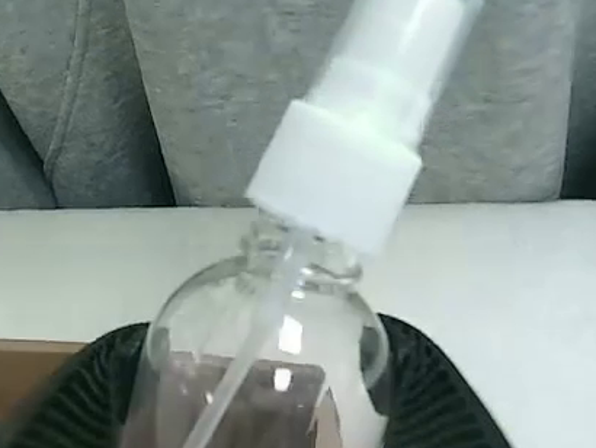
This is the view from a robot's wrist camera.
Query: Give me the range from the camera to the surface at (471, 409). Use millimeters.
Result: 99 millimeters
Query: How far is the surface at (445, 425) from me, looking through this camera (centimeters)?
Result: 10 centimeters
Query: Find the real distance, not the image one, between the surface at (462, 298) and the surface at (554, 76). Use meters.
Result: 0.08 meters
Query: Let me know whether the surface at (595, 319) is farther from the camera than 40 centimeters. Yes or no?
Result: no
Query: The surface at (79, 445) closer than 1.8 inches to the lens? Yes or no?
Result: no
